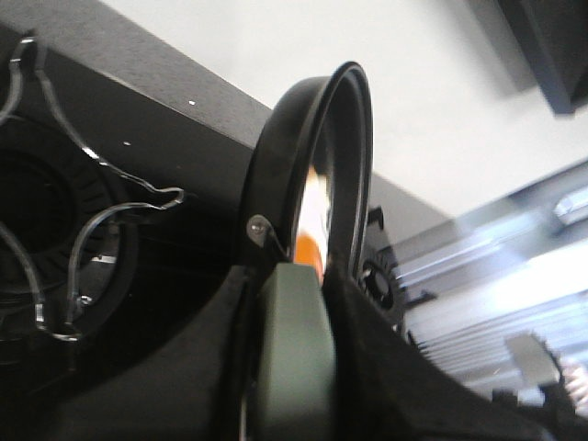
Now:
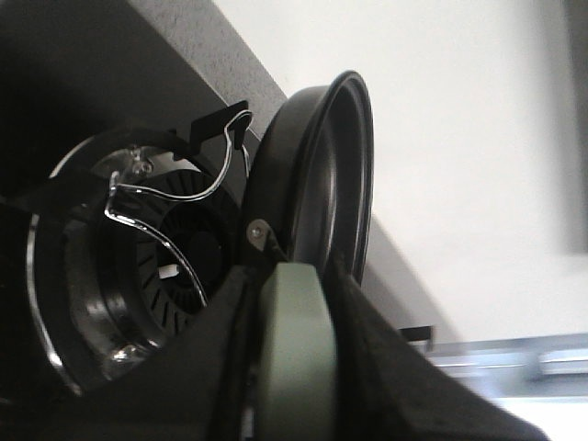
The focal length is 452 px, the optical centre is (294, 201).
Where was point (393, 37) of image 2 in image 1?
out of view
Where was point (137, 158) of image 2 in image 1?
out of view
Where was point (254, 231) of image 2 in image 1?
moved
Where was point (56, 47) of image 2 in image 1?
out of view
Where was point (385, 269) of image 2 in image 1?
hidden
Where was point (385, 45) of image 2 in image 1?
out of view
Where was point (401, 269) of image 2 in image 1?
hidden
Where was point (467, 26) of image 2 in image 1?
out of view
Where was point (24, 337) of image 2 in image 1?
out of view
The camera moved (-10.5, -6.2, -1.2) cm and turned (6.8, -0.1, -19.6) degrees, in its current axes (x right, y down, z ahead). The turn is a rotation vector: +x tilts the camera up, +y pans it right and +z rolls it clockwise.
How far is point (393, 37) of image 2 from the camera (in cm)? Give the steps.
Match in image 1: out of view, so can't triangulate
Depth ≈ 42.2 cm
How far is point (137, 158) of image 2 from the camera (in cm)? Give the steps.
Match in image 1: out of view, so can't triangulate
Depth ≈ 28.8 cm
